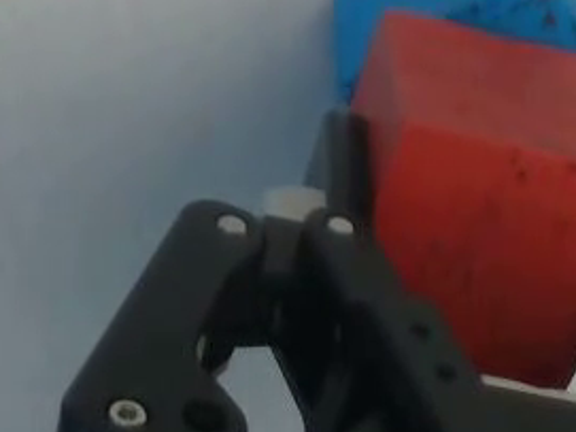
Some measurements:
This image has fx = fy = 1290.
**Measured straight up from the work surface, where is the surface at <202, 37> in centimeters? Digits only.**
0.0

